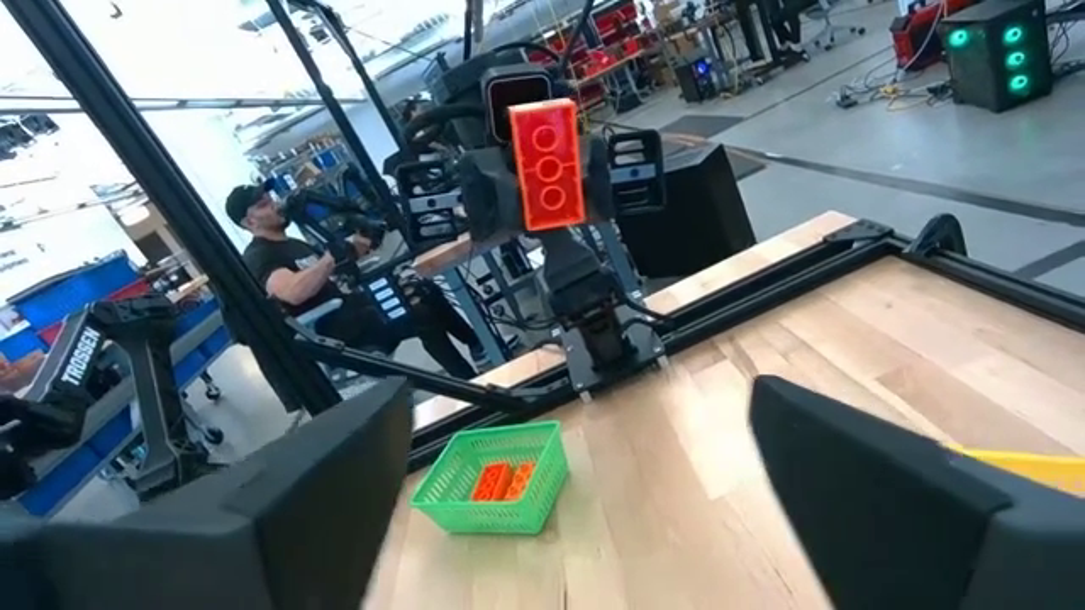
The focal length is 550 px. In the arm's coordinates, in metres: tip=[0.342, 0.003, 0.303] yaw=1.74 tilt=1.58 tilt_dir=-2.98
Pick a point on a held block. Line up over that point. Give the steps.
Held block: pixel (546, 161)
Going straight down, the gripper lands: below the picture
Offset right in the picture ~ 0.004 m
Offset up in the picture ~ 0.211 m
Picture right, in the arm's axes = (cos(yaw), sin(yaw)) = (cos(1.74), sin(1.74)) = (-0.168, 0.986)
Picture up, in the arm's axes = (-sin(yaw), cos(yaw)) = (-0.986, -0.168)
Move = offset right * picture right + offset up * picture up = 0.004 * (-0.168, 0.986) + 0.211 * (-0.986, -0.168) = (-0.209, -0.032) m
Target = tip + move = (0.342, 0.003) + (-0.209, -0.032) = (0.133, -0.029) m
Distance to move = sqrt((-0.209)**2 + (-0.032)**2) = 0.211 m
Lined up before moving (within 0.02 m)? 0.211 >= 0.02, so no
